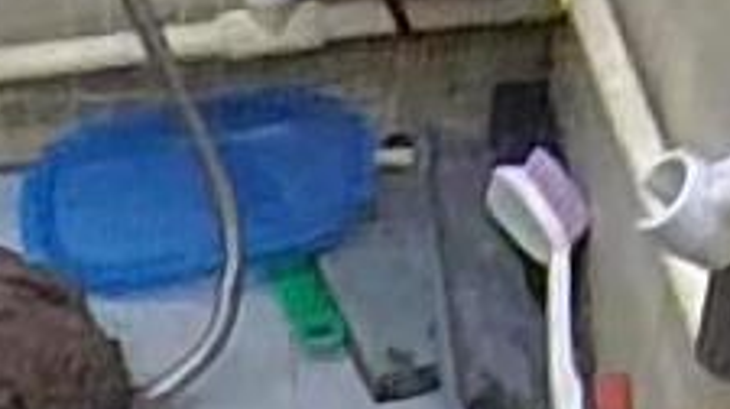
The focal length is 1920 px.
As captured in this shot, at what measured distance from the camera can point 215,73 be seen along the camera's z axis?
42.42 inches

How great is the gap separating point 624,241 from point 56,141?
338mm

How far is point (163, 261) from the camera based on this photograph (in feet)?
3.520

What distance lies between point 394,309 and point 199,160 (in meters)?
0.147

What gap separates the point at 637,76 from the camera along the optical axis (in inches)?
37.29

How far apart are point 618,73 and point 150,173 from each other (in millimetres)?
282

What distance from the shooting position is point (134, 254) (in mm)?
1069

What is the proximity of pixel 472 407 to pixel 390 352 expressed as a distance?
0.256 feet

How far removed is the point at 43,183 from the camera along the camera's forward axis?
3.631 ft

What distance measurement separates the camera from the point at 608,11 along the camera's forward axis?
951 millimetres

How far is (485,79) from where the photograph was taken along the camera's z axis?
109.9 cm

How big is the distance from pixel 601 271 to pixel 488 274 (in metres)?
0.071

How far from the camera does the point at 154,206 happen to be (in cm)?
108.2

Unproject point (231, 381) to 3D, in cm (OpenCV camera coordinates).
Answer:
(-7.1, 9.4, 102.1)

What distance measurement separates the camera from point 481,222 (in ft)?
3.330

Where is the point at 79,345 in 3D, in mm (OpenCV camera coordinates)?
(-141, 70, 953)

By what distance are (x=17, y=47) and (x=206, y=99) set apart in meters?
0.107

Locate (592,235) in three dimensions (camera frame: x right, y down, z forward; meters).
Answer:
(0.118, 0.016, 0.990)
